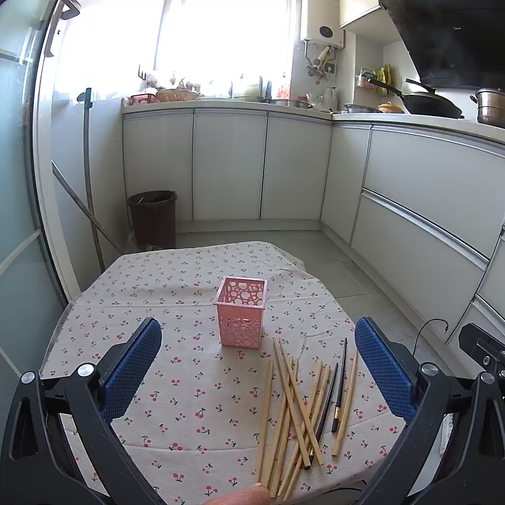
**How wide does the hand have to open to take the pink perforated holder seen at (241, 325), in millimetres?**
71 mm

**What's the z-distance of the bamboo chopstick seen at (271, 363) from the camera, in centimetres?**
37 cm

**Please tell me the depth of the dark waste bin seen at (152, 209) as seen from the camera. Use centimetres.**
101 cm

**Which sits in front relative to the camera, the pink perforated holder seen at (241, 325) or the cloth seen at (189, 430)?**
the cloth

